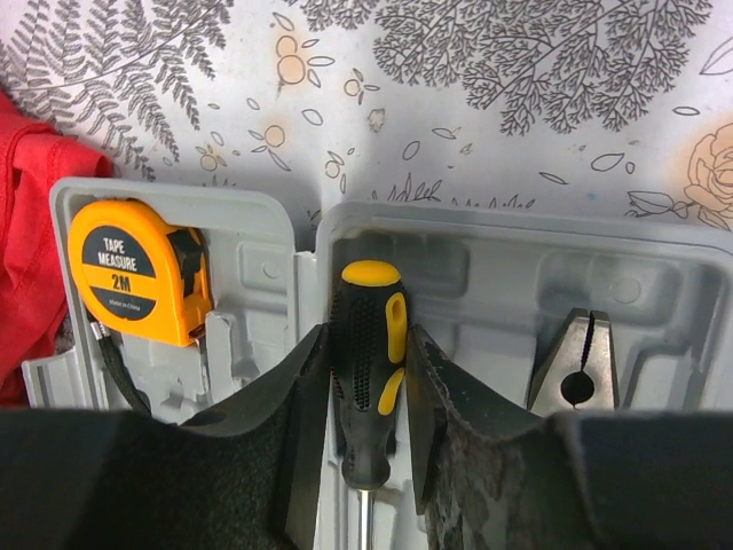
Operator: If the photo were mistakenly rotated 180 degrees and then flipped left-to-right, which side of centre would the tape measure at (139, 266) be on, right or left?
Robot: Left
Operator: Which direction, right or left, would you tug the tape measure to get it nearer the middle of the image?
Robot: Right
